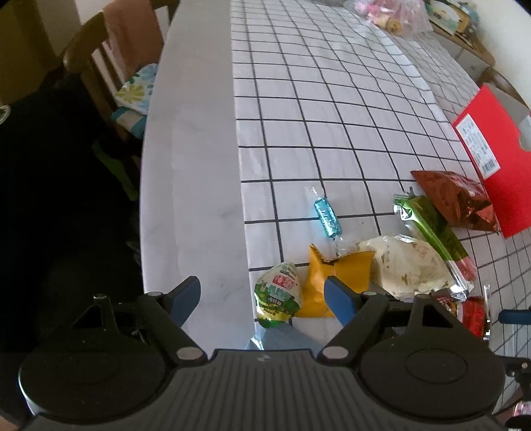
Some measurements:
Q: How wide is the green-and-white packet near [279, 295] from the gripper's point of view? Roughly is fine. Don't use digits.
A: three centimetres
Q: What's the depth to the green-and-white packet near [279, 295]? Roughly is fine. Don't use digits.
A: sixteen centimetres
